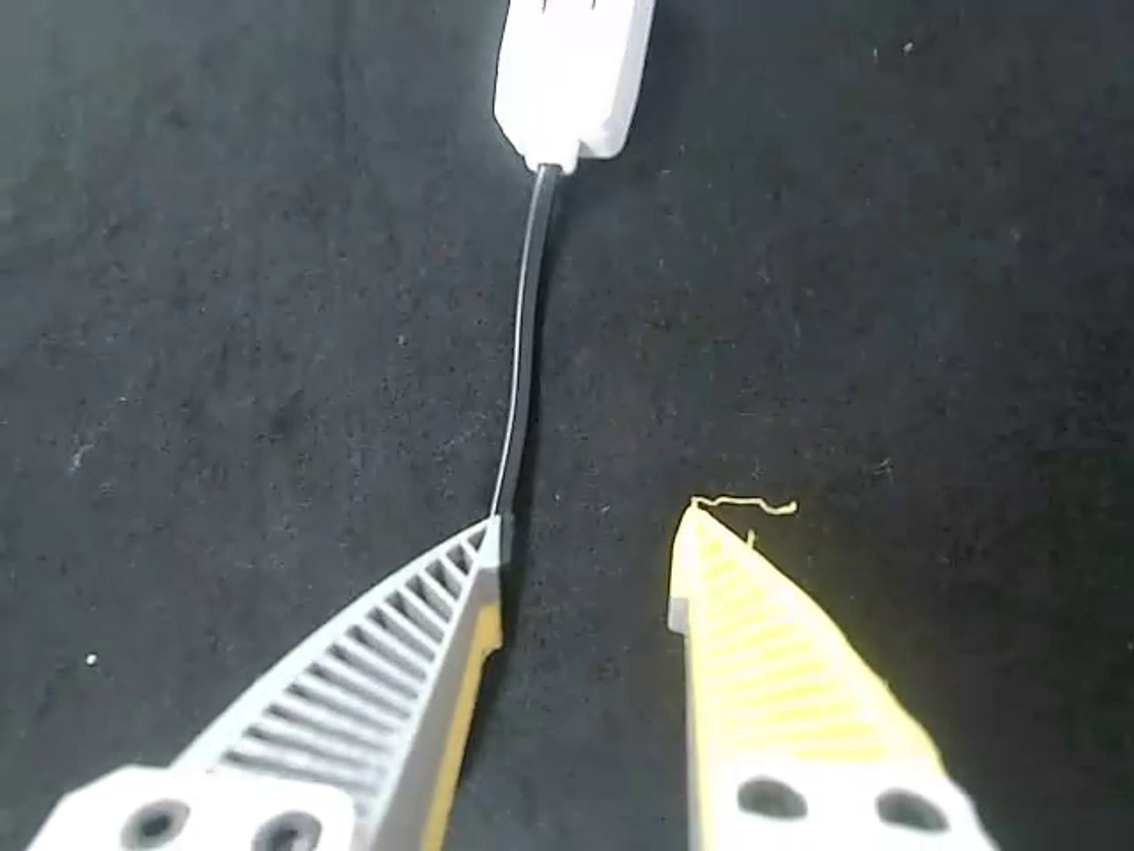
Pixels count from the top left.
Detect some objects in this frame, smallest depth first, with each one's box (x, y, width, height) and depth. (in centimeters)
white plastic connector: [494, 0, 160, 174]; 17.9 cm
black cable: [489, 165, 73, 353]; 18.6 cm

